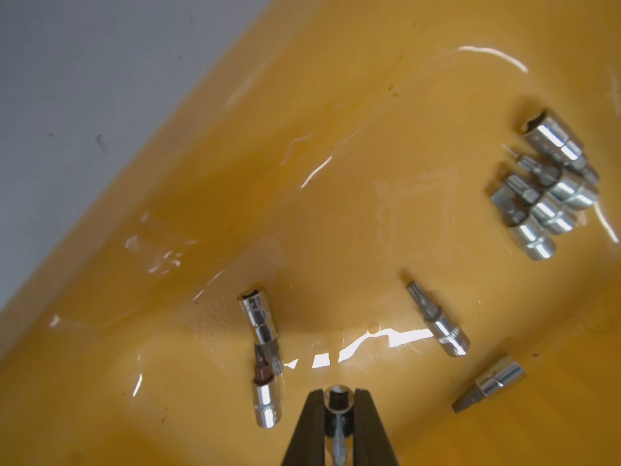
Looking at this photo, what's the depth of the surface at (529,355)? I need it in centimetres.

about 12.6 centimetres

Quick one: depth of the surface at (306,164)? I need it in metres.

about 0.107 metres

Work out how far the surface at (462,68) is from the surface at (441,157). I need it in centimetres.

about 3.1 centimetres

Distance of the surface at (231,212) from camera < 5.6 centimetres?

no

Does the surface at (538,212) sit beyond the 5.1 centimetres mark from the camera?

yes

